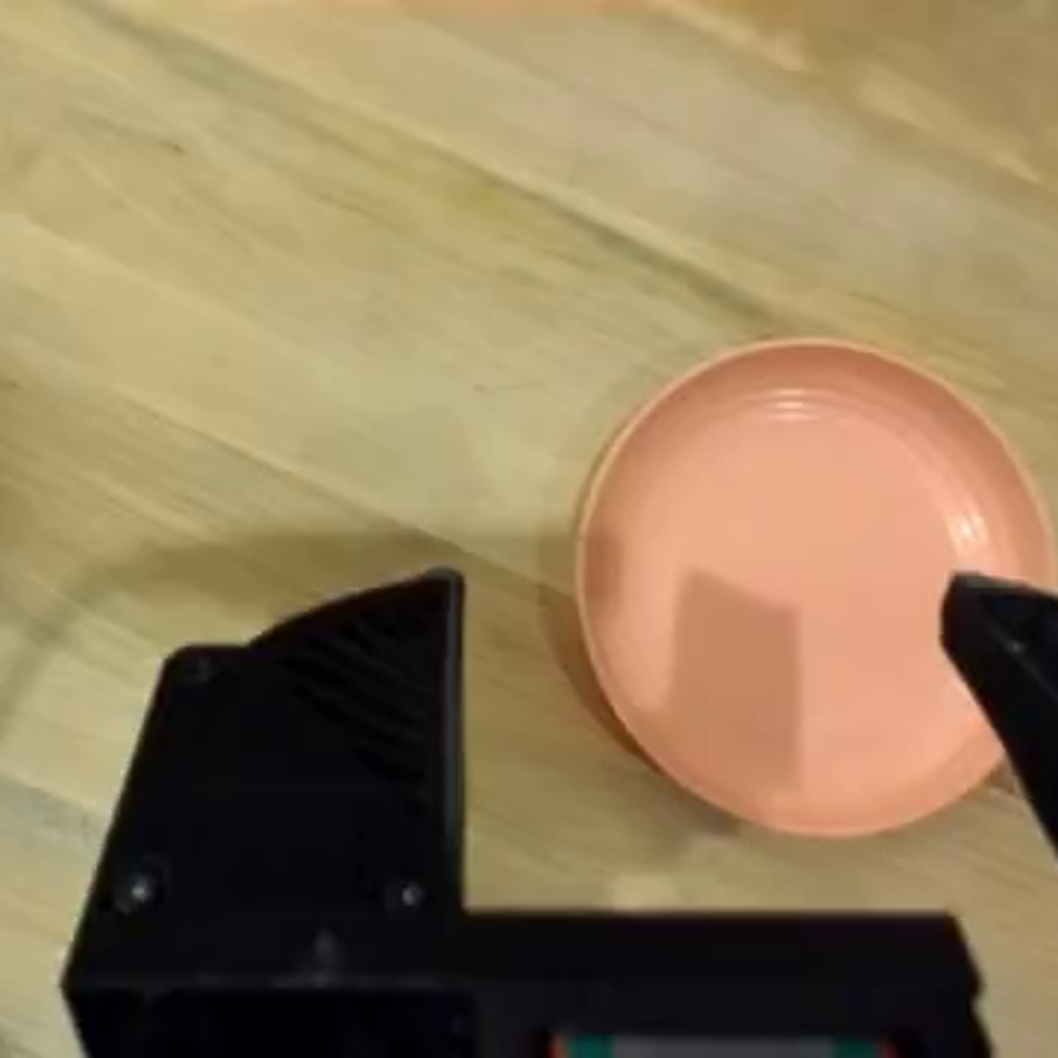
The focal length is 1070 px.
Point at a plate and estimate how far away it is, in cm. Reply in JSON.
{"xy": [809, 574], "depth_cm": 40.3}
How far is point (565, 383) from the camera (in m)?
0.40
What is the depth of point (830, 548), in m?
0.40
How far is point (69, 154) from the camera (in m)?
0.40
